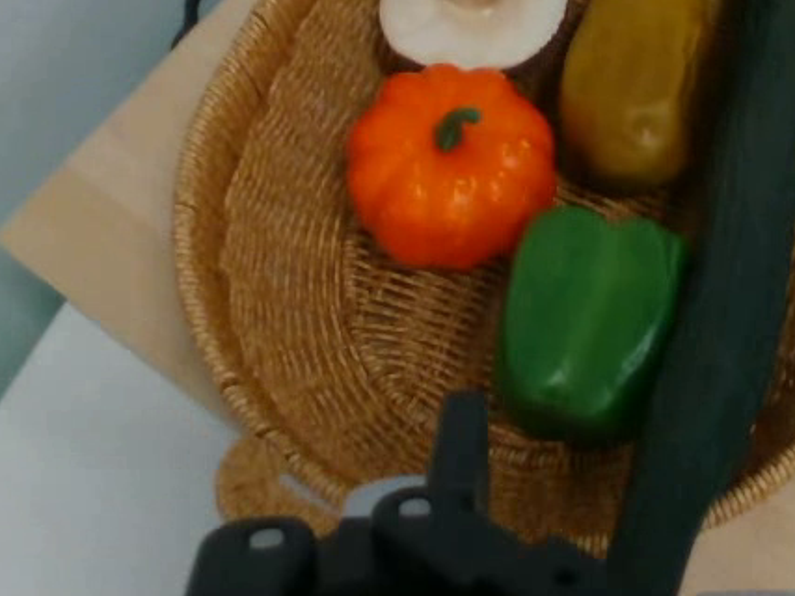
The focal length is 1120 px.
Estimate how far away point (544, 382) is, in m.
0.379
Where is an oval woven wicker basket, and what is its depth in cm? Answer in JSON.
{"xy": [334, 347], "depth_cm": 45.2}
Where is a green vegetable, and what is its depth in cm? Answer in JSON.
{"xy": [594, 282], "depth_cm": 38.8}
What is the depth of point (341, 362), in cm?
45.0
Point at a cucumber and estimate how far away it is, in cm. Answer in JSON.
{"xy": [723, 347], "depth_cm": 36.3}
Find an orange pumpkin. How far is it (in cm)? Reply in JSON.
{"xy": [449, 170], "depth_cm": 42.1}
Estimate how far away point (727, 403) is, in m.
0.351
